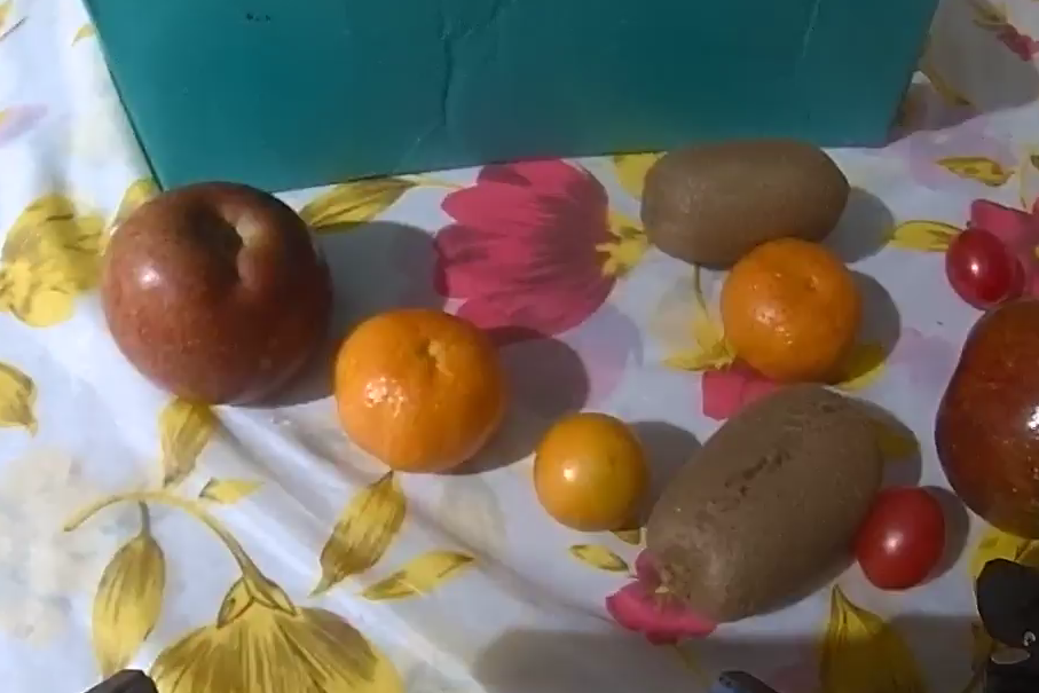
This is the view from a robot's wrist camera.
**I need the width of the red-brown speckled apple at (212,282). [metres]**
0.065 m.

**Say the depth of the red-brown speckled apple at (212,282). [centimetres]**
21.7 cm.

